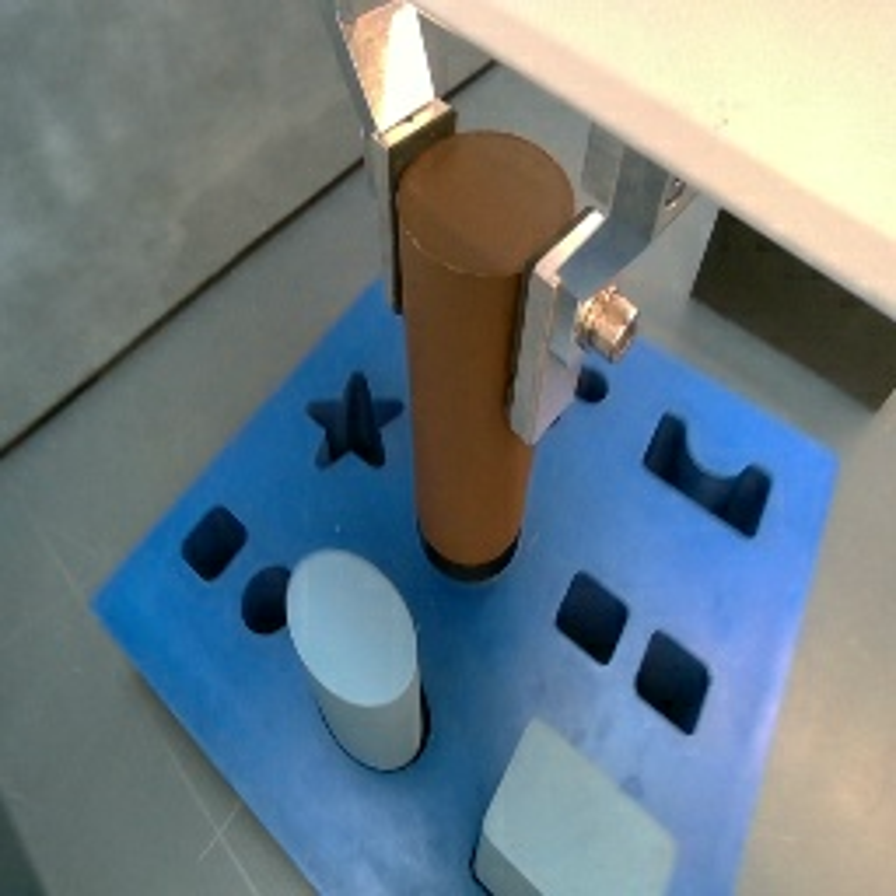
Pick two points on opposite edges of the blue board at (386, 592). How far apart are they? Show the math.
Actual size ≈ 25.0 cm
Edge pixels: (147, 535), (780, 687)
Size in pixels = √((780 - 147)² + (687 - 535)²) = 651 px
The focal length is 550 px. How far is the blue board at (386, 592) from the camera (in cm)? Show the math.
Distance from the camera = focal length · actual size / size in pixels = 550 · 25.0 / 651 = 21.1 cm
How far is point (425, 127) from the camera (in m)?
0.13
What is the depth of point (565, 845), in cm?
13.3
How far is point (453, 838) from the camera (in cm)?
17.5
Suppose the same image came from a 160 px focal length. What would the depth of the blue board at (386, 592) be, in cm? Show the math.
Distance from the camera = focal length · actual size / size in pixels = 160 · 25.0 / 651 = 6.1 cm
